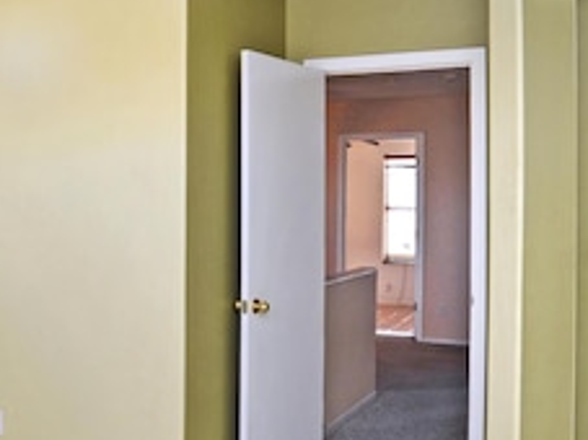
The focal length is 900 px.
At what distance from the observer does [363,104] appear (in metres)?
10.1

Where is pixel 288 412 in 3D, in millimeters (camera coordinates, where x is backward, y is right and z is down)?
(-4249, -35, 906)

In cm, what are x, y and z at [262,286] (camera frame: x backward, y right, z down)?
(-403, -15, 29)

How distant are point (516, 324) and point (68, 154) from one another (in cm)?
194

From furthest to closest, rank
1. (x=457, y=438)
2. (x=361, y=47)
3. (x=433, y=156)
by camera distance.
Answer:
(x=433, y=156) > (x=457, y=438) > (x=361, y=47)

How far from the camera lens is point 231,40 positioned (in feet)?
13.3

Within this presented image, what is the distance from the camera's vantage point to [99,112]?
377 centimetres

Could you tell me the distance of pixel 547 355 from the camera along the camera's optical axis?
12.2 feet

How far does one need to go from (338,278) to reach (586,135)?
239 cm

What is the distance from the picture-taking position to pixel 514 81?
3653 millimetres

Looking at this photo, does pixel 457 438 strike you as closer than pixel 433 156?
Yes

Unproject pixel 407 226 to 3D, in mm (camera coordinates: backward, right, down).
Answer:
(-12969, 1489, 105)

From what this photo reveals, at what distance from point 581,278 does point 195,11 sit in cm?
196

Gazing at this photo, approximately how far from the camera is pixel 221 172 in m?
3.96

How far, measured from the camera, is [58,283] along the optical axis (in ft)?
12.6

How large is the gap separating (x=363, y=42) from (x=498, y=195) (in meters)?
1.30

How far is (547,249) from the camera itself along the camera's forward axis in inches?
146

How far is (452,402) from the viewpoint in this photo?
6.61 meters

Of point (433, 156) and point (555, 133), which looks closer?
point (555, 133)

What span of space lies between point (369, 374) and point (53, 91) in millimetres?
3705

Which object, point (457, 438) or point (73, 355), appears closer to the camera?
point (73, 355)

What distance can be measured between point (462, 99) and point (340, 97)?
4.07 feet

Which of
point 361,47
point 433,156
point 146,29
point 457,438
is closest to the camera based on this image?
point 146,29
